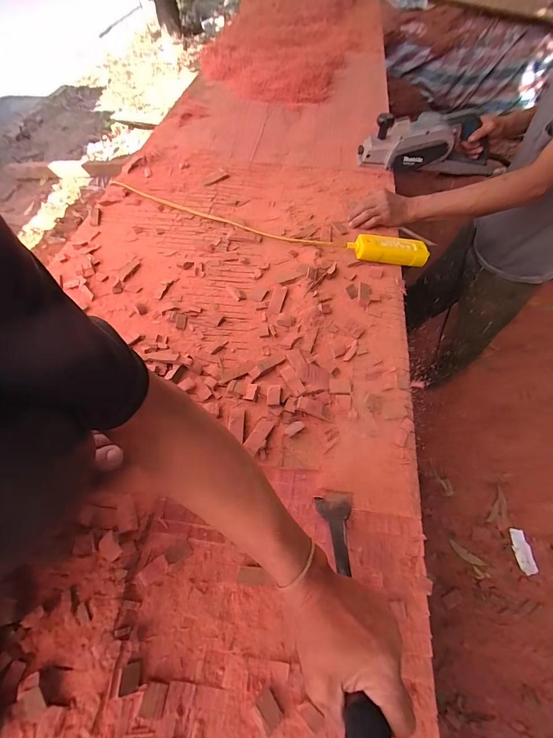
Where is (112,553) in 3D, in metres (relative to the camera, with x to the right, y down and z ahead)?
(-0.213, 0.240, 0.427)

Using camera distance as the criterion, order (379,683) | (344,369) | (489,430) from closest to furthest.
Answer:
(379,683) < (344,369) < (489,430)

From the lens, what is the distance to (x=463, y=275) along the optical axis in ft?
4.059

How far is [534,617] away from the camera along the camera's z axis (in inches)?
46.27

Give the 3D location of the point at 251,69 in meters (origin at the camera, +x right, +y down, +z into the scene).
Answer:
(-0.099, -1.180, 1.291)

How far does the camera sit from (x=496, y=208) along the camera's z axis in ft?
2.490

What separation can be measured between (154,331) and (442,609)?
54.75 inches

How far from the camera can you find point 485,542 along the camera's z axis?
1.301 m

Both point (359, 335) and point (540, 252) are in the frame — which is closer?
point (359, 335)

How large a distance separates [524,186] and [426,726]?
3.033 feet

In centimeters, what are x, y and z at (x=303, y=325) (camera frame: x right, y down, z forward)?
(5.3, -8.4, 63.2)

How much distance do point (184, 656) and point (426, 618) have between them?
0.298 meters

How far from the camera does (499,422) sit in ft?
5.174

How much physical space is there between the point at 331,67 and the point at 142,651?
1.934m

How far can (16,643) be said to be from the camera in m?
0.375

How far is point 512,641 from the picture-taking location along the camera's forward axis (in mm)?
1139

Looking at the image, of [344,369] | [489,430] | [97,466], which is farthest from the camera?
[489,430]

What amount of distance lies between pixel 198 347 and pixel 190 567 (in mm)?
351

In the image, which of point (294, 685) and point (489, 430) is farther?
point (489, 430)

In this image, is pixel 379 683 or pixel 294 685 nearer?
pixel 379 683

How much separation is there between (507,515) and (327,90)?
187.1 centimetres

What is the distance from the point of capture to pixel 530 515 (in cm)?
136.1

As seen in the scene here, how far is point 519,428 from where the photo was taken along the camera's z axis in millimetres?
1554
